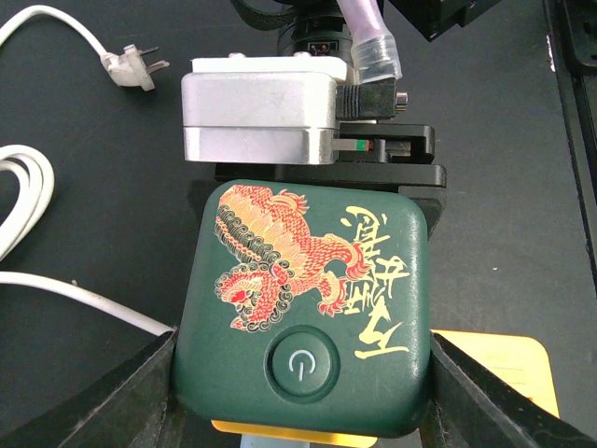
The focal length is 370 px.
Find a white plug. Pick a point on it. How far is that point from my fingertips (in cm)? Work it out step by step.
Where the fingertips would meet: at (301, 353), depth ≈ 9.6 cm
White plug: at (127, 69), depth ≈ 27.9 cm
Forward = object depth - fingertip depth = 27.9 - 9.6 = 18.3 cm
Right of the fingertips ≈ -13.3 cm
Down from the fingertips ≈ -15.4 cm
Distance = sqrt(forward^2 + right^2 + down^2) = sqrt(18.3^2 + (-13.3)^2 + (-15.4)^2) = 27.4 cm
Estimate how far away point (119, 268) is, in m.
0.244
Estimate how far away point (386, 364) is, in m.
0.079
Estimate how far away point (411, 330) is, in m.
0.081
